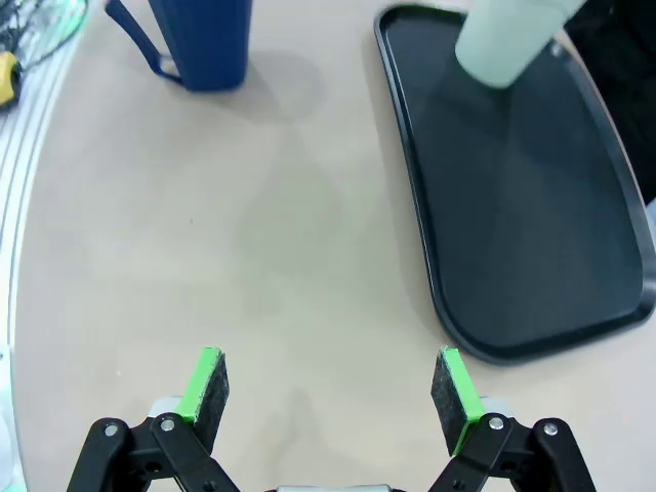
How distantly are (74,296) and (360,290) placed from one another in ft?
0.665

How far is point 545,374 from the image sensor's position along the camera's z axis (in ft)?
0.796

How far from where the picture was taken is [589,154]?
306 mm

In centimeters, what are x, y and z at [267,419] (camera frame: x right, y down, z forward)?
(-3.9, 10.4, 21.4)

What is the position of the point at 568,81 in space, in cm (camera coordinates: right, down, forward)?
(27.7, -20.0, 33.2)

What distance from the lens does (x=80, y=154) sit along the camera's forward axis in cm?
24.5

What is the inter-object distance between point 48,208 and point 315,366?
0.236m

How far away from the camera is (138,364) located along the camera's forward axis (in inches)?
8.39

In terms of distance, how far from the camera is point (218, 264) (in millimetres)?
238

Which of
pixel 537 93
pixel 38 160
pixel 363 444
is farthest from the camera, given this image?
pixel 537 93

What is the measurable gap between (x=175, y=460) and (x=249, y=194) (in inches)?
7.86

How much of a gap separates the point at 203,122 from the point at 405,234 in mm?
175

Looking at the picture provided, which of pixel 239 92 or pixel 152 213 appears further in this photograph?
pixel 239 92

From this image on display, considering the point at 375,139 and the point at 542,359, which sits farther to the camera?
the point at 375,139

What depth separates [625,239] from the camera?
0.934 feet

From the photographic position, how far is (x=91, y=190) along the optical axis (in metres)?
0.239

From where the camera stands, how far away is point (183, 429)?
8.9cm

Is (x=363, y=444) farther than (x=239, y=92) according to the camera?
No

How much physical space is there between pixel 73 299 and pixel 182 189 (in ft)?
0.374

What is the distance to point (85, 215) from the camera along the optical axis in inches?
9.18

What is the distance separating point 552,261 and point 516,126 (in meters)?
0.129

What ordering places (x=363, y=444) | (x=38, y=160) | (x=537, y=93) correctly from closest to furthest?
(x=363, y=444) → (x=38, y=160) → (x=537, y=93)

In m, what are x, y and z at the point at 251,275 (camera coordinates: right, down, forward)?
(-0.051, 0.014, 0.239)
